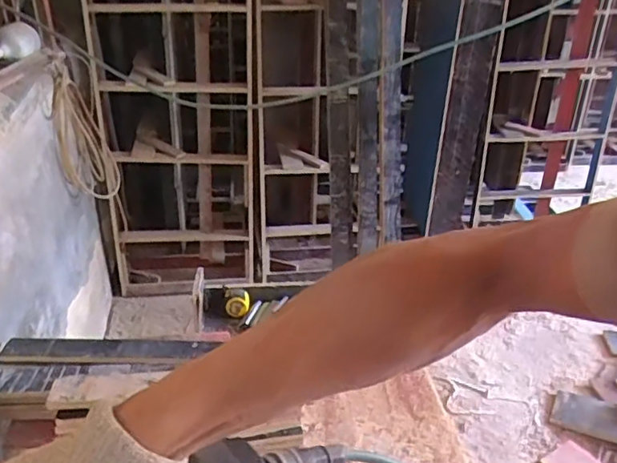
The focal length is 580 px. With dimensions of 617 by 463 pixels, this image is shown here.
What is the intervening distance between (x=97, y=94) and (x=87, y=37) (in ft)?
0.617

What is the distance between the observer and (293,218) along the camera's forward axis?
247.0 centimetres

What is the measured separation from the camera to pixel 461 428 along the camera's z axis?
188.9 centimetres

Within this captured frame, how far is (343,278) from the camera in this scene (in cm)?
34.5

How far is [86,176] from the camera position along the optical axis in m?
1.888

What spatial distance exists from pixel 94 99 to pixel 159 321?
901 millimetres

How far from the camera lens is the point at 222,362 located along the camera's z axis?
1.010 feet

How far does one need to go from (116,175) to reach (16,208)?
2.469 feet

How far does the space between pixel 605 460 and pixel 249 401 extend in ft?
6.139

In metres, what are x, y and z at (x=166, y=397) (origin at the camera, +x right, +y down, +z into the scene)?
(-0.074, 0.086, 0.301)

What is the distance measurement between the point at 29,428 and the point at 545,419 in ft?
5.335

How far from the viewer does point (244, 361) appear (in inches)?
12.31

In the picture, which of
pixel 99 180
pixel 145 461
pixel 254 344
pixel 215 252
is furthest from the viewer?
pixel 215 252

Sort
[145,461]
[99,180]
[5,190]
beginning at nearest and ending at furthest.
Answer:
[145,461] < [5,190] < [99,180]

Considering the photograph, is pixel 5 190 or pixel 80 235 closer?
pixel 5 190

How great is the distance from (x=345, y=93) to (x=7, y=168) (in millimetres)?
1044

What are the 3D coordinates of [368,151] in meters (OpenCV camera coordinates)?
(0.222, -0.296, 2.144)

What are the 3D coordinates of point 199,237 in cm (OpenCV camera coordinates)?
(-44.7, 2.5, 236.4)

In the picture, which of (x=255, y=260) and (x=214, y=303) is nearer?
(x=214, y=303)

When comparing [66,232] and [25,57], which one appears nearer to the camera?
[25,57]

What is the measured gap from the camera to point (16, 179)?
4.402 feet

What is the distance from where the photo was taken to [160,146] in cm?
213.4

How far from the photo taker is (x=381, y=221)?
222.2cm
